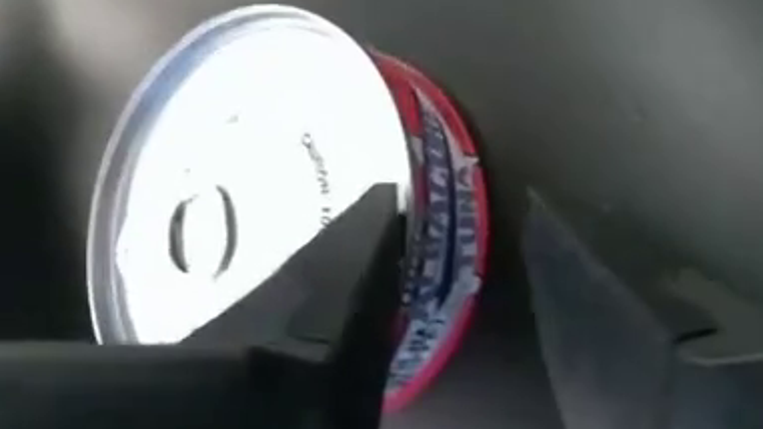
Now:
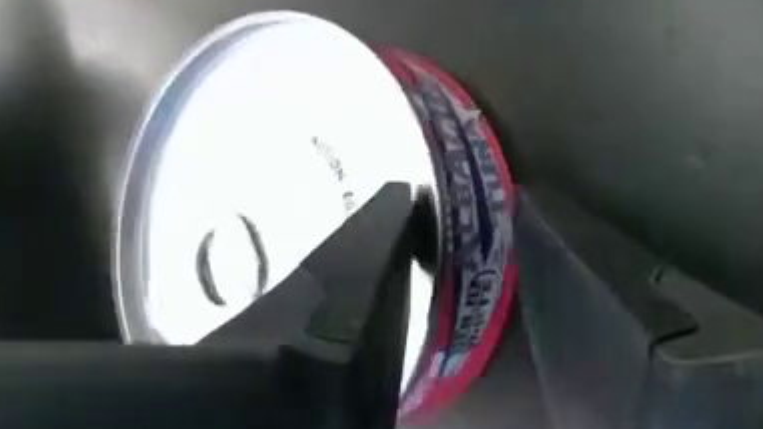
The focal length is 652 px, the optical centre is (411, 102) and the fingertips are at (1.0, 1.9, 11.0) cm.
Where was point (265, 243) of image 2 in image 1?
[236, 216]
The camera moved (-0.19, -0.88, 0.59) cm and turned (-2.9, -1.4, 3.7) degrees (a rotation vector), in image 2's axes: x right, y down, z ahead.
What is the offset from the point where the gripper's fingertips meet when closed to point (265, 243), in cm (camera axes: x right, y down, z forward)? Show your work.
Same point in image 1: (236, 216)
Lens distortion: small
With the camera's turn undone = (236, 216) rotated by (2.9, 1.4, -3.7) degrees = (261, 192)
Parallax in y = 192 - 243 = -51 px
Pixels from centre = 192 - 102 = 90 px
Depth = (focal length * move down - pixels from centre * move ahead) / parallax = (652 * (-0.88) - 90 * 0.59) / (-51) = (-573.76 - 53.1) / (-51) = -626.86 / (-51) = 12.3 cm
Right of the camera = (x - centre x) * depth / focal length = (265 - 411) * 12.3 / 652 = -2.8 cm
Down from the camera = (y - centre y) * depth / focal length = (243 - 102) * 12.3 / 652 = 2.7 cm
From the fingertips = (right, down, depth) - fingertips = (-2.8, 2.7, 12.3) - (1.0, 1.9, 11.0) = (-3.8, 0.8, 1.3) cm
Between the fingers? maybe
